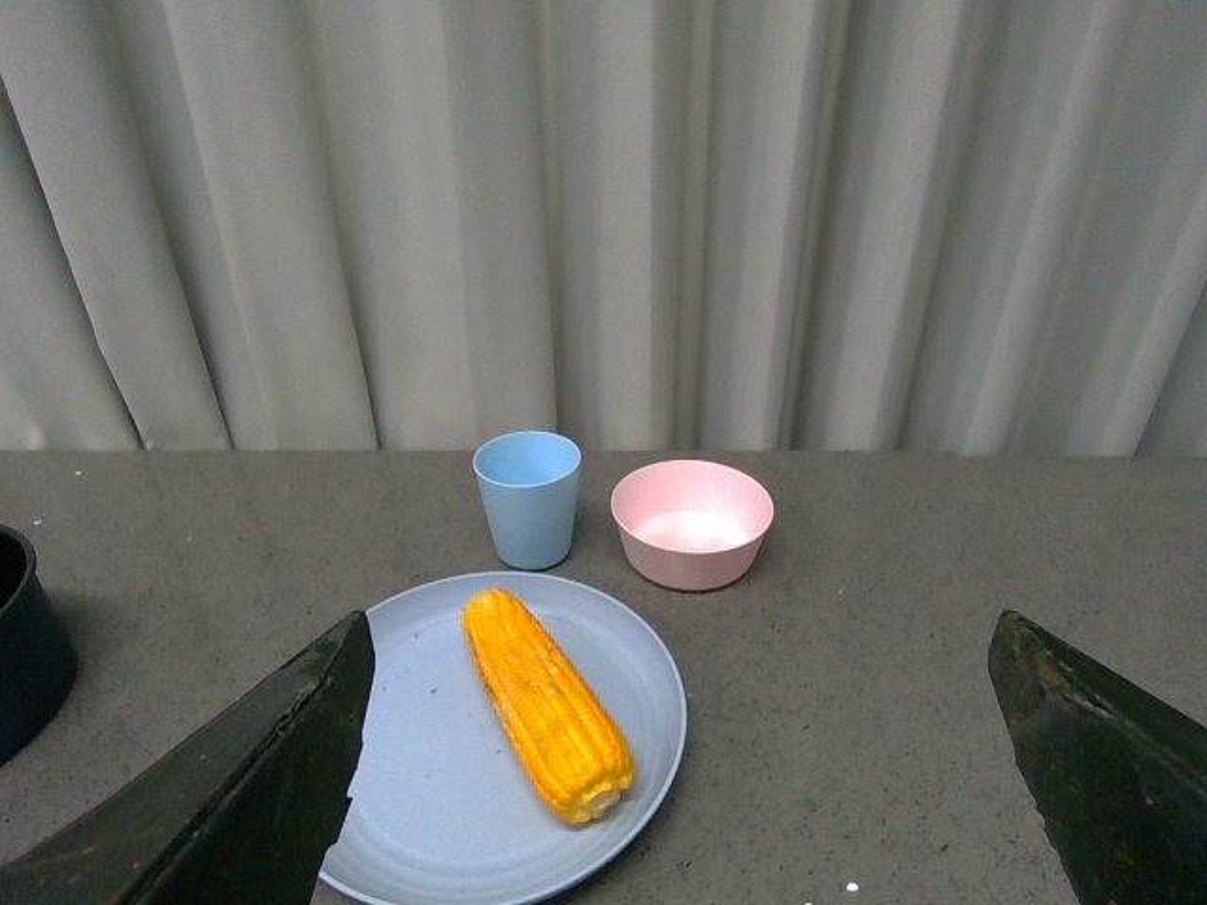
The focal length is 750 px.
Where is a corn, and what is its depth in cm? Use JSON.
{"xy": [545, 702], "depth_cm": 38.8}
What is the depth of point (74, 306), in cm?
65.3
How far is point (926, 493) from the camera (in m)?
0.656
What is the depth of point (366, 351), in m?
0.689
